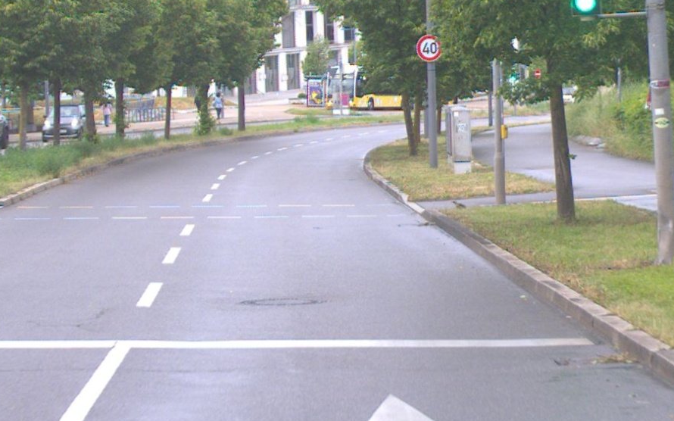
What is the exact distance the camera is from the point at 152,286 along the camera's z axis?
21012 mm

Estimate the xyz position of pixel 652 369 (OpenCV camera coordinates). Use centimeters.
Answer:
(180, 91, 1479)

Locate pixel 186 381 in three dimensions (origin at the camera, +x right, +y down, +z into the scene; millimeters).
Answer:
(-810, 917, 14057)

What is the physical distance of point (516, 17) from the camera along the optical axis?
95.8 ft

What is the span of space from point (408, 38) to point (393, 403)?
54.5 metres

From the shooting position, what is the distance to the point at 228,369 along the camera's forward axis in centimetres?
1485

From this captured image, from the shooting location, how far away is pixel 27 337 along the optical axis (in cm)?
1659

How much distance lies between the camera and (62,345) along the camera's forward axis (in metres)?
16.4

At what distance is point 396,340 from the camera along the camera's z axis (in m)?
16.6

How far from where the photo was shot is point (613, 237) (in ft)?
85.6

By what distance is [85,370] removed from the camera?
14.6 meters

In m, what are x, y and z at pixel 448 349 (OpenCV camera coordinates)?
(0.70, 0.87, 16.33)

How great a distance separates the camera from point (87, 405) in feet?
42.2
